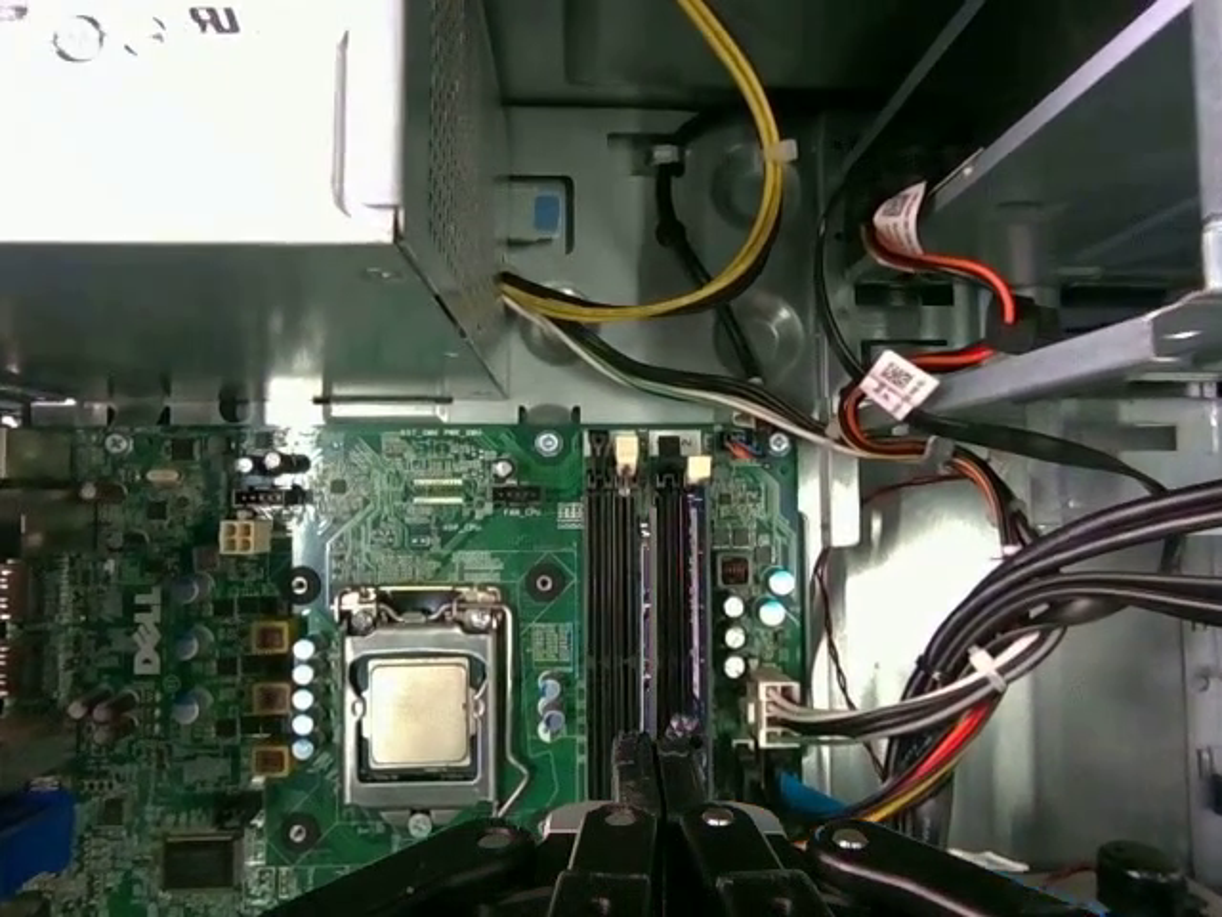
On a centred gripper, which side is a bumper pad against the square silver processor socket least needed, left or right?
1: right
2: left
Answer: 1
Would a gripper nudging the square silver processor socket straight to the image's vertical midline push it right or left?
1: left
2: right
Answer: 2
